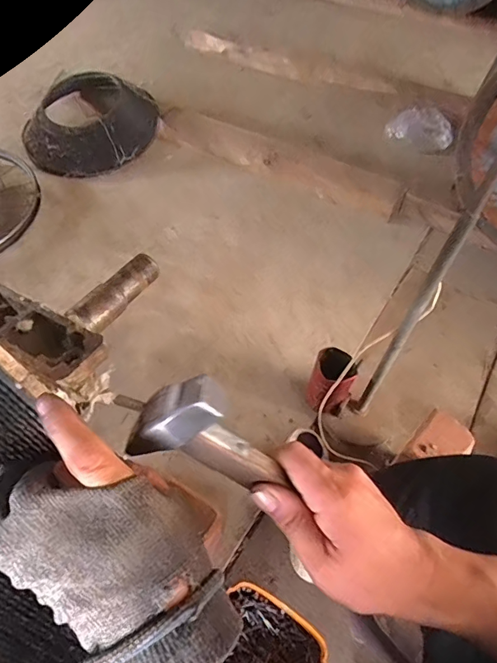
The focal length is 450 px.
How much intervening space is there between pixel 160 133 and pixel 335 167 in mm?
633

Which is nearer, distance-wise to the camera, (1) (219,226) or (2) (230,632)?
(2) (230,632)

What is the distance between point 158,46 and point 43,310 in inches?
77.39

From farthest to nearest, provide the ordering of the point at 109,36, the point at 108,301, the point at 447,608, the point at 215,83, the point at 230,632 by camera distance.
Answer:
the point at 109,36, the point at 215,83, the point at 108,301, the point at 447,608, the point at 230,632

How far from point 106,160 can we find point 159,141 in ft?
0.68

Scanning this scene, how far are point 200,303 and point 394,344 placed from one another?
0.56m

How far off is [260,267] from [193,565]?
1.05 m

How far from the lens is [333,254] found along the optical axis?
4.465 feet

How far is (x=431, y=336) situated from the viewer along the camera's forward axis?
1.14m

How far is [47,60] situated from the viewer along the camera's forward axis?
2133mm

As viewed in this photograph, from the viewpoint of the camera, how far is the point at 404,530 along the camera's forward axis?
1.019ft

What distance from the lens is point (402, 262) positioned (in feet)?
4.61

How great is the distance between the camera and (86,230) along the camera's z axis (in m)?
1.34

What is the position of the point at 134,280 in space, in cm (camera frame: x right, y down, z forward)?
(-17.1, -7.6, 66.8)

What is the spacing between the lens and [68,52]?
2132 mm

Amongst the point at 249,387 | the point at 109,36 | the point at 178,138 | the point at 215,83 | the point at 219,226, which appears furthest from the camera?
the point at 109,36

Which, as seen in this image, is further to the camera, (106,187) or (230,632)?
(106,187)

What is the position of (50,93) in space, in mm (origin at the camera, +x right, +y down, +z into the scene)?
(-708, -848, 1598)

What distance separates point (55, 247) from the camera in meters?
1.29

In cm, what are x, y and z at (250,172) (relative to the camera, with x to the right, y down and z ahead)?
(0.7, -53.2, 150.1)

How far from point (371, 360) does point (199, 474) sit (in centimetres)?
46.8

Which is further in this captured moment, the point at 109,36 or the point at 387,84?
the point at 109,36

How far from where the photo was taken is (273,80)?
5.597 feet
